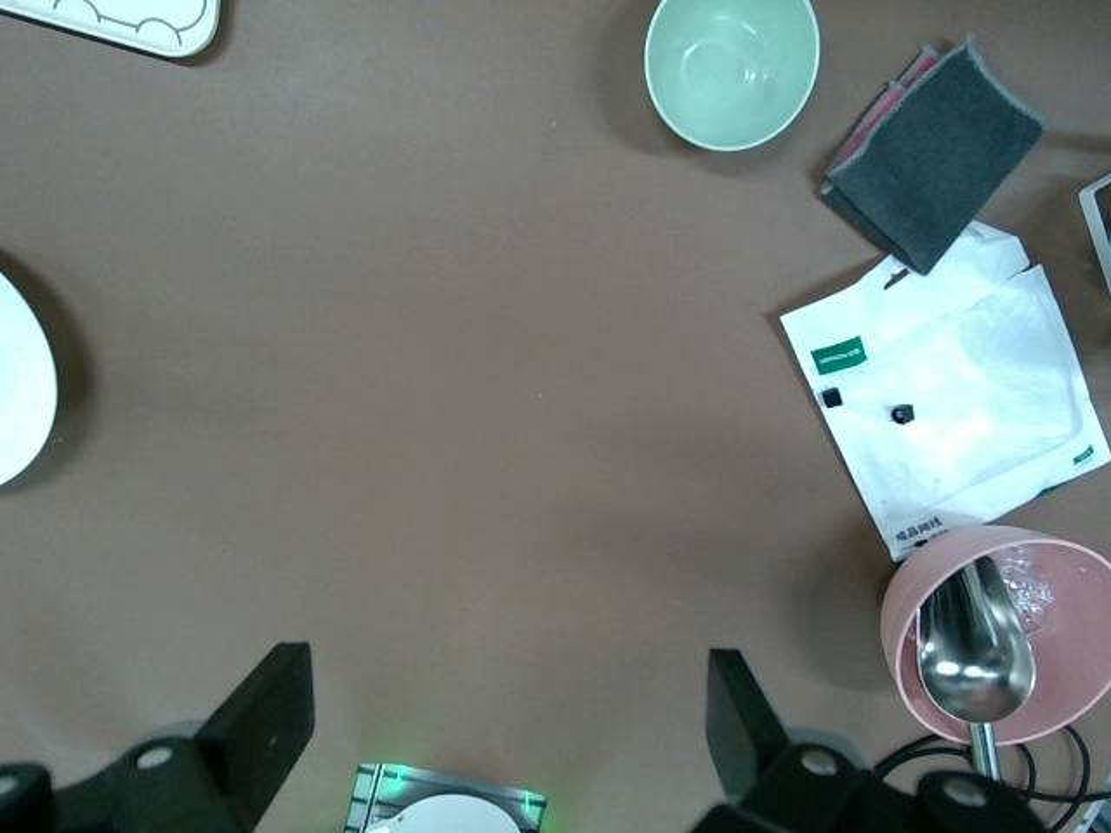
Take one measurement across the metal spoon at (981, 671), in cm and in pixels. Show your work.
True span ≈ 9.2 cm
Edge pixels: (928, 694), (1031, 650)
Apparent span = √((1031 - 928)² + (694 - 650)²) = 112 px
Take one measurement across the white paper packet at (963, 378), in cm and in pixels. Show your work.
True span ≈ 21.2 cm
Edge pixels: (834, 439), (1067, 330)
Apparent span = √((1067 - 834)² + (439 - 330)²) = 257 px
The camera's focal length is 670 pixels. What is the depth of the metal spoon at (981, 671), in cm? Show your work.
Depth = focal length · true span / apparent span = 670 · 9.2 / 112 = 55.0 cm
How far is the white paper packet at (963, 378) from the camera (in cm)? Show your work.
Depth = focal length · true span / apparent span = 670 · 21.2 / 257 = 55.3 cm
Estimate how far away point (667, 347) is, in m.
0.564
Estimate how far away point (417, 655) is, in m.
0.640
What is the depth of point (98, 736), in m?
0.654
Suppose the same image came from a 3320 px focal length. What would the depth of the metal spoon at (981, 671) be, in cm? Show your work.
Depth = focal length · true span / apparent span = 3320 · 9.2 / 112 = 272.7 cm
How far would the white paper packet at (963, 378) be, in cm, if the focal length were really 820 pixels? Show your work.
Depth = focal length · true span / apparent span = 820 · 21.2 / 257 = 67.6 cm
